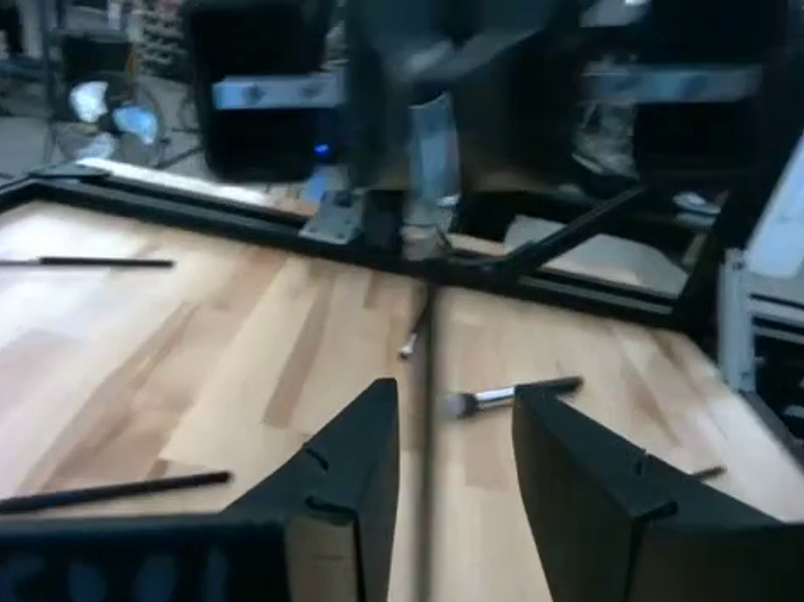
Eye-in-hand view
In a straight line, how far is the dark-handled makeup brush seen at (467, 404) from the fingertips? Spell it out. twenty-nine centimetres
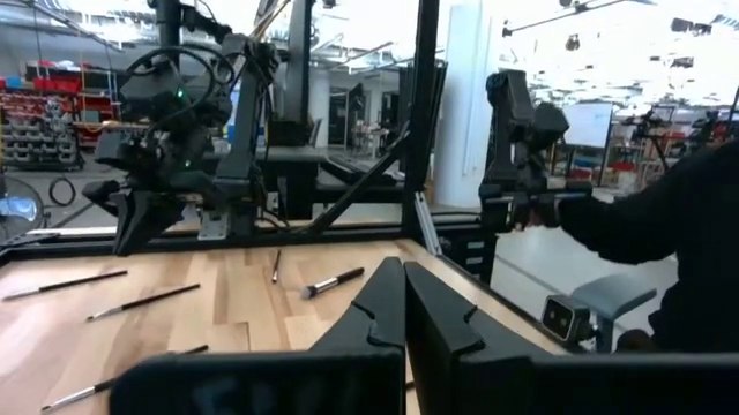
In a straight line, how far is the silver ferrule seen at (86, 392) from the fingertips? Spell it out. thirty-five centimetres
